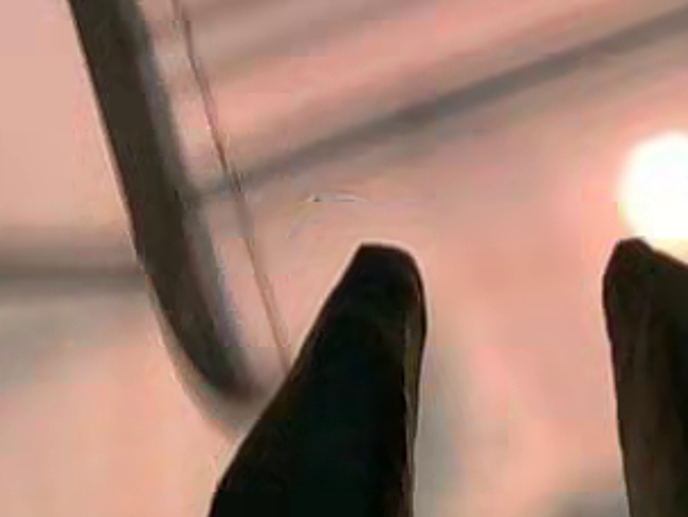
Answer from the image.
how far away is the surface at (x=296, y=225) from the camera in this shot
Tell me briefly.
The surface at (x=296, y=225) is at a depth of 62.9 centimetres.
In this picture, how far from the camera is the surface at (x=441, y=96)? Use a full sentence.
In this image, the depth of the surface at (x=441, y=96) is roughly 61.3 centimetres.
please estimate depth for the surface at (x=357, y=184)
Use a full sentence.
Along the camera's viewing axis, the surface at (x=357, y=184) is 62.2 centimetres out.
Range to the surface at (x=296, y=17)? Use a full sentence.
The surface at (x=296, y=17) lies at roughly 63.3 centimetres from the camera.
Distance of the surface at (x=273, y=23) from the lens? Use a full sentence.
The distance between the lens and the surface at (x=273, y=23) is 63.4 centimetres.
How long would a straight line from the surface at (x=273, y=23) to the surface at (x=296, y=17) be? Use a full sentence.
The straight-line distance between the surface at (x=273, y=23) and the surface at (x=296, y=17) is 1.6 centimetres.
Distance between the surface at (x=255, y=178) and the surface at (x=357, y=184) please
Use a full sentence.
The actual distance between the surface at (x=255, y=178) and the surface at (x=357, y=184) is close to 7.0 centimetres.
